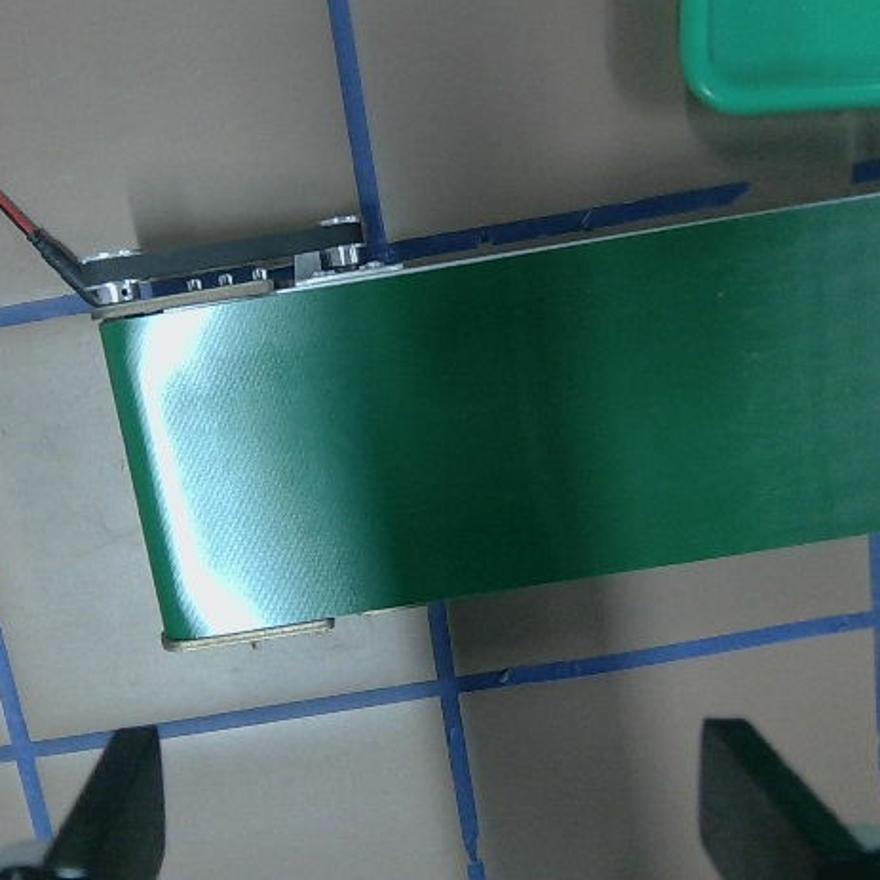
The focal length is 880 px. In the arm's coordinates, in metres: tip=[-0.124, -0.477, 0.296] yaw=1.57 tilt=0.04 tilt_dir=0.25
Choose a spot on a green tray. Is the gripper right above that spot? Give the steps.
Green tray: pixel (774, 38)
Spot straight below the gripper: (381, 476)
Error right in the image ≈ 0.195 m
Error up in the image ≈ 0.197 m
Image right, in the arm's axes = (cos(yaw), sin(yaw)) = (cos(1.57), sin(1.57)) = (0.001, 1.000)
Image up, in the arm's axes = (-sin(yaw), cos(yaw)) = (-1.000, 0.001)
Move = error right * image right + error up * image up = 0.195 * (0.001, 1.000) + 0.197 * (-1.000, 0.001) = (-0.197, 0.195) m
Goal = tip + move = (-0.124, -0.477) + (-0.197, 0.195) = (-0.321, -0.282) m
Length of the move = sqrt((-0.197)^2 + 0.195^2) = 0.277 m
Lined up (within 0.02 m)? 0.277 >= 0.02, so no
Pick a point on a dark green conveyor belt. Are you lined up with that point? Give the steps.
Dark green conveyor belt: pixel (702, 390)
Spot straight below the gripper: (381, 476)
Error right in the image ≈ 0.140 m
Error up in the image ≈ 0.035 m
Image right, in the arm's axes = (cos(yaw), sin(yaw)) = (cos(1.57), sin(1.57)) = (0.001, 1.000)
Image up, in the arm's axes = (-sin(yaw), cos(yaw)) = (-1.000, 0.001)
Move = error right * image right + error up * image up = 0.140 * (0.001, 1.000) + 0.035 * (-1.000, 0.001) = (-0.035, 0.140) m
Goal = tip + move = (-0.124, -0.477) + (-0.035, 0.140) = (-0.159, -0.337) m
Length of the move = sqrt((-0.035)^2 + 0.140^2) = 0.144 m
Lined up (within 0.02 m)? 0.144 >= 0.02, so no
